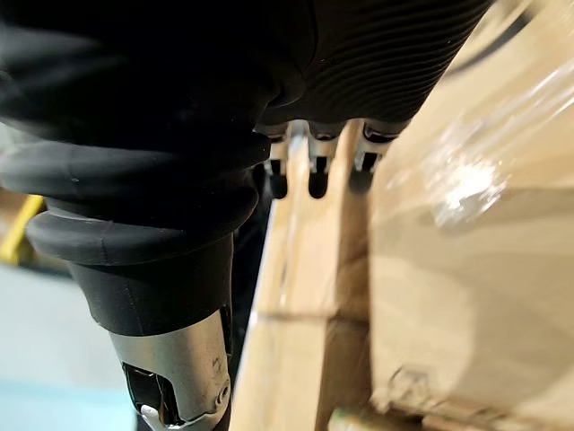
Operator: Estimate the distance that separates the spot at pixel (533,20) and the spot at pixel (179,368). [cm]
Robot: It's about 27.4 cm.
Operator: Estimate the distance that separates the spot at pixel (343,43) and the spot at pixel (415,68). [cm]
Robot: It's about 2.6 cm.
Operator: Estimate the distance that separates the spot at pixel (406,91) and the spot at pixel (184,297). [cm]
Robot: It's about 8.8 cm.
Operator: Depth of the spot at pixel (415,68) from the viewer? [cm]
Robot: About 7.2 cm from the camera.
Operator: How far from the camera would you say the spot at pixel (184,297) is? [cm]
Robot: Estimated at 7.6 cm.
